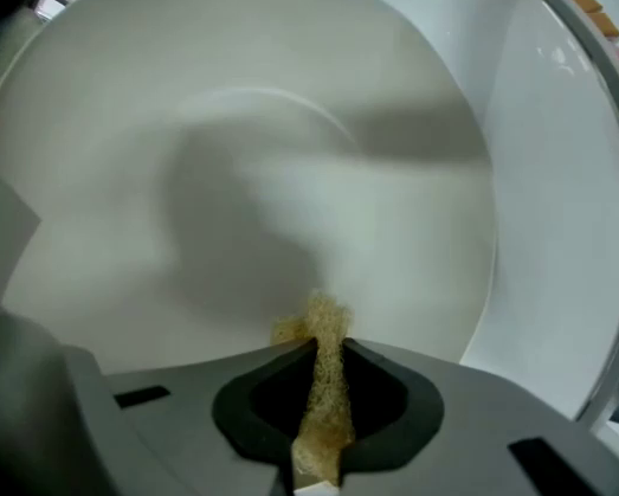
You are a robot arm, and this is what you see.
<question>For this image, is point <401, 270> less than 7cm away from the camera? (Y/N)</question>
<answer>N</answer>
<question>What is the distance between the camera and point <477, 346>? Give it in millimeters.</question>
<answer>83mm or so.</answer>
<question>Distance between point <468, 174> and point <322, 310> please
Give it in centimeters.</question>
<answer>roughly 15.3cm</answer>
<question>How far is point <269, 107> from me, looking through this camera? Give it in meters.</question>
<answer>It's 0.120m away.</answer>
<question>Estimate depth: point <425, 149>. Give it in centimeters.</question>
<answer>I'd say 11.8cm.</answer>
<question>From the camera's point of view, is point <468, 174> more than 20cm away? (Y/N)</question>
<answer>N</answer>
